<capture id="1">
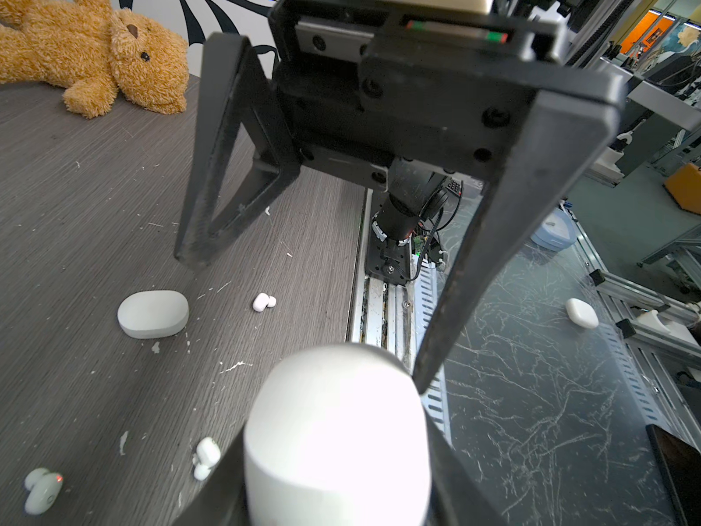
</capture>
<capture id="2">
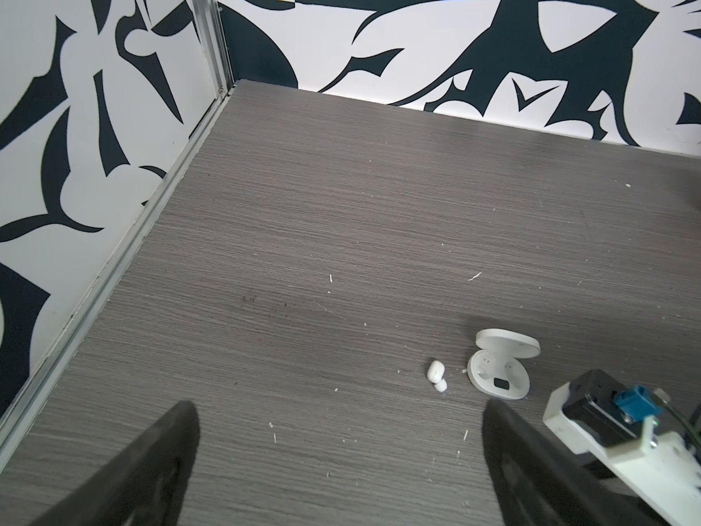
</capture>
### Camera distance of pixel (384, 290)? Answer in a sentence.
The picture puts pixel (384, 290) at a depth of 36.8cm.

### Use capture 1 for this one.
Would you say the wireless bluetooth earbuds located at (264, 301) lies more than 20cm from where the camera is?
Yes

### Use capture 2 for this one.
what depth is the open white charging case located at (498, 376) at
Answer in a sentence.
The estimated depth of the open white charging case located at (498, 376) from the camera is 31.4cm.

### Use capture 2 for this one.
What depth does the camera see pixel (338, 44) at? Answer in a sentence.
Pixel (338, 44) appears at a camera distance of 52.8cm.

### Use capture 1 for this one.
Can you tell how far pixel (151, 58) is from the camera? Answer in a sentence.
Pixel (151, 58) has a depth from the camera of 43.2cm.

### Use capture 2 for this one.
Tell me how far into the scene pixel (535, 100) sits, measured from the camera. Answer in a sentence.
The range from the camera to pixel (535, 100) is 57.0cm.

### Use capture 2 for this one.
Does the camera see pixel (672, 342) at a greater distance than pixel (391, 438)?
Yes

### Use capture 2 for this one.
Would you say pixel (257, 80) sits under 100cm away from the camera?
Yes

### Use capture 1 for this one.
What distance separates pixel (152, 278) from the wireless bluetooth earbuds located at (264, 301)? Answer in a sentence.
The straight-line distance between pixel (152, 278) and the wireless bluetooth earbuds located at (264, 301) is 12.6cm.

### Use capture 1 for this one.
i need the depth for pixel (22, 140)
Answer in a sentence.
From the lens, pixel (22, 140) is about 35.6cm away.

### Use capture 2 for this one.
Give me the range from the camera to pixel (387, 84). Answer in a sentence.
Relative to the camera, pixel (387, 84) sits at a depth of 57.7cm.

